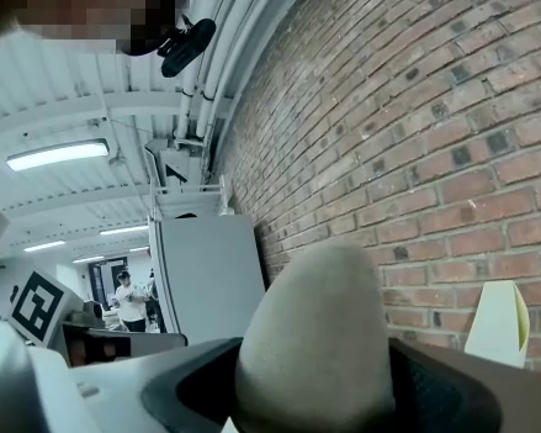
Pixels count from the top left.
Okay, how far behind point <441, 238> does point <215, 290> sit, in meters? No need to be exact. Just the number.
0.64
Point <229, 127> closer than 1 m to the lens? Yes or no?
no
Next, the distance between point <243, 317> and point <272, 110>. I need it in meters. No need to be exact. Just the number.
1.15
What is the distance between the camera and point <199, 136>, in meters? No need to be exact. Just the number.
1.85
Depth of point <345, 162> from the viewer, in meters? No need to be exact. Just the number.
0.56
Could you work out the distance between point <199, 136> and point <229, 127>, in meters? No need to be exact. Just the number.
0.33
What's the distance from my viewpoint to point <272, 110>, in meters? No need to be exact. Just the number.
1.00
